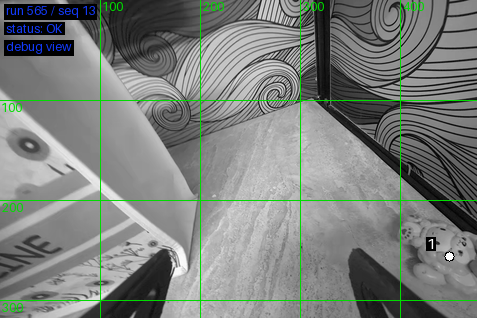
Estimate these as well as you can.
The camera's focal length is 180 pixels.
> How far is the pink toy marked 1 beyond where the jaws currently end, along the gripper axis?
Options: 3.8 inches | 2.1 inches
2.1 inches
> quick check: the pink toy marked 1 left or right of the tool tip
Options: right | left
right
